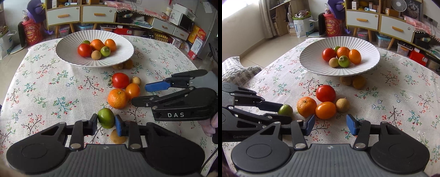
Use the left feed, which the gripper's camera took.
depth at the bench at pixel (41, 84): 19.9 cm
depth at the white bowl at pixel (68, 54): 22.7 cm
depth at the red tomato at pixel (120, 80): 19.2 cm
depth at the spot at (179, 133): 16.1 cm
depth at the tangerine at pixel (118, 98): 16.8 cm
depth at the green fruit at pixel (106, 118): 14.3 cm
